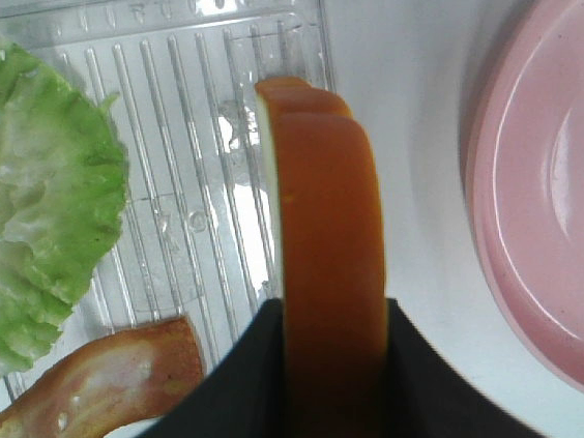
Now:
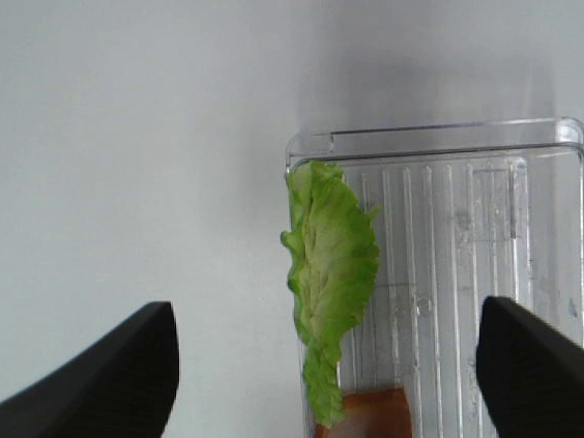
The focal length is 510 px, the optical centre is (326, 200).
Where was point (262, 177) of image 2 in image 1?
out of view
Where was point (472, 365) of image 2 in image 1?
[268, 283]
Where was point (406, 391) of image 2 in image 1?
[190, 321]
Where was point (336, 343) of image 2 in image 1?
[80, 273]
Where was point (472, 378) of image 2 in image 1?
[270, 298]
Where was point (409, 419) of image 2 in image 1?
[196, 353]
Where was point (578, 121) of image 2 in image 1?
out of view
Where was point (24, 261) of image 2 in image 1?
out of view
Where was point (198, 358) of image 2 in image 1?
out of view
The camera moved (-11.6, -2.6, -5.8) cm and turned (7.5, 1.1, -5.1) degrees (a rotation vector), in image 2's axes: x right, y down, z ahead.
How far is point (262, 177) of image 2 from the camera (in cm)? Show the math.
Same point in image 1: out of view, so can't triangulate
Estimated depth ~ 27.1 cm
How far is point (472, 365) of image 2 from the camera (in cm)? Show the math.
Same point in image 1: (268, 283)
Lens distortion: small
Without the rotation = (268, 283) rotated by (-7.5, -1.1, 5.1) degrees = (246, 347)
Shift in x = 246 - 472 = -226 px
Pixels from centre = 246 - 326 = -80 px
Depth = (focal length * move right - pixels from centre * move ahead) / shift = (510 * (-11.6) - (-80) * (-5.8)) / (-226) = (-5916 - 464) / (-226) = -6380 / (-226) = 28.2 cm
